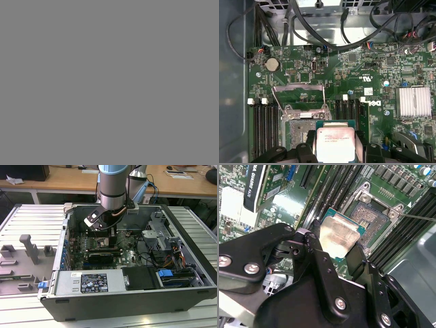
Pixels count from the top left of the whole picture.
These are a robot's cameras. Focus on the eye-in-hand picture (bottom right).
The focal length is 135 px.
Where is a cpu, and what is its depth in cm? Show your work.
Pixel: (339, 236)
Endpoints: (320, 224), (353, 246)
Apparent size = √((353 - 320)² + (246 - 224)²) = 40 px
Physical size ≈ 4.3 cm
Depth = focal length · physical size / apparent size = 135 · 4.3 / 40 = 14.5 cm
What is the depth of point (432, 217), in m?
0.18
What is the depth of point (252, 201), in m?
0.11
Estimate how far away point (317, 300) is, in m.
0.07
